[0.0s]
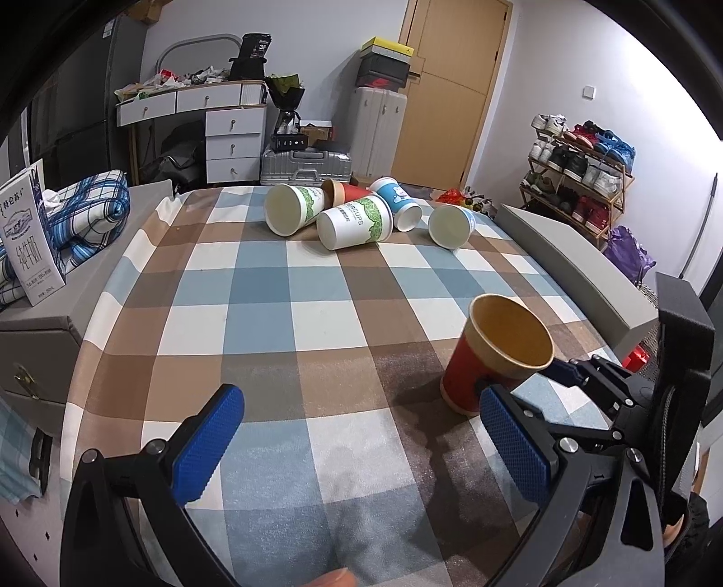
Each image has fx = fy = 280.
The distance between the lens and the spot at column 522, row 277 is 41.1cm.
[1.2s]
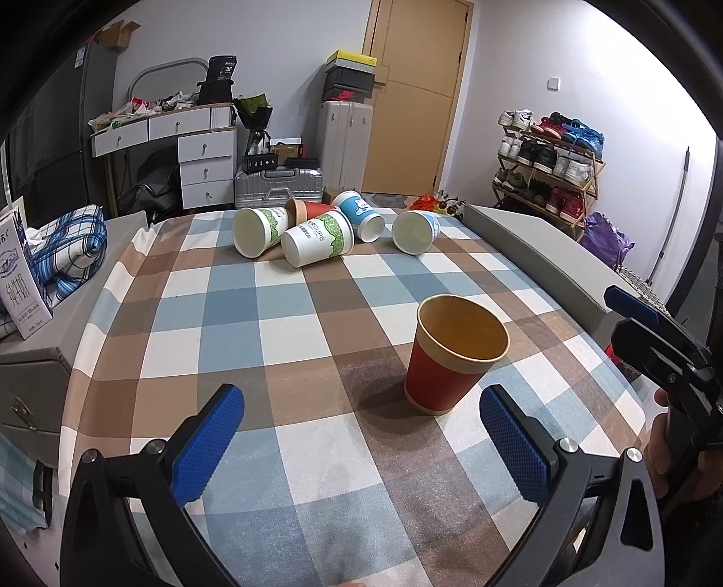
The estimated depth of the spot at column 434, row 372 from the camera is 18.0cm.
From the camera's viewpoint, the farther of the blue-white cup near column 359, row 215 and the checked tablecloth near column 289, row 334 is the blue-white cup.
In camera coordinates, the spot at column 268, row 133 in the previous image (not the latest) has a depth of 147.9cm.
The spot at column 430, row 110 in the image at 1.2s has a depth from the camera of 183.3cm.
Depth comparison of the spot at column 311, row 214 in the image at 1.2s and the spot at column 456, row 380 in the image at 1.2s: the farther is the spot at column 311, row 214 in the image at 1.2s.
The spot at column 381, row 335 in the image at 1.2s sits 28.5cm from the camera.
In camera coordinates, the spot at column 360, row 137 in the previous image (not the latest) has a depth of 139.5cm.
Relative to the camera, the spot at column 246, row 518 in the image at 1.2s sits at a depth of 12.9cm.
